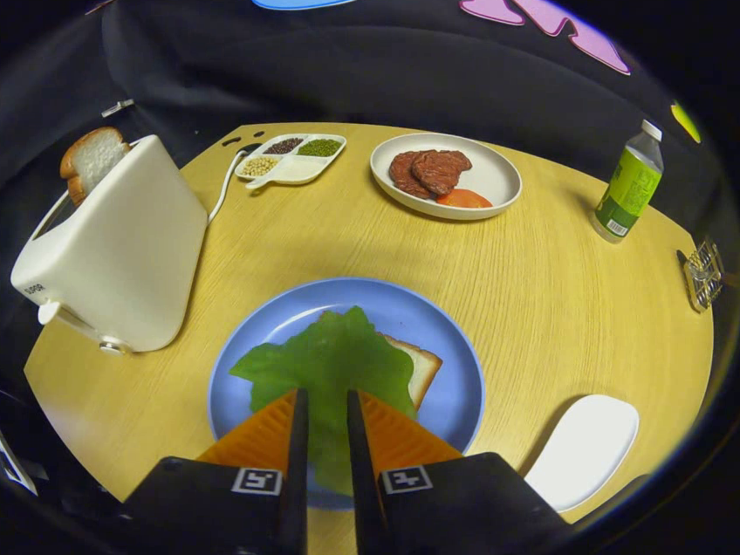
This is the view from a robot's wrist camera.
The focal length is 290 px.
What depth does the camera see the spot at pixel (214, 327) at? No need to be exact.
0.23 meters.

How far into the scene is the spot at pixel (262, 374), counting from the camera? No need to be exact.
0.17 meters.

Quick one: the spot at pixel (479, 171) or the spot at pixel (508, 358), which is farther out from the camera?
The spot at pixel (479, 171).

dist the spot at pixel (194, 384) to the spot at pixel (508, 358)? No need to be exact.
0.27 meters.

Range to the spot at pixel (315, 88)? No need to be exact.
0.47 meters.

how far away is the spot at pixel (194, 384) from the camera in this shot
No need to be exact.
0.20 meters.

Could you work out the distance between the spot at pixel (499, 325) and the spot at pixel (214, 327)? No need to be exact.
0.26 meters.

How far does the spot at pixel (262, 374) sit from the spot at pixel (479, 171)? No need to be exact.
0.40 meters.

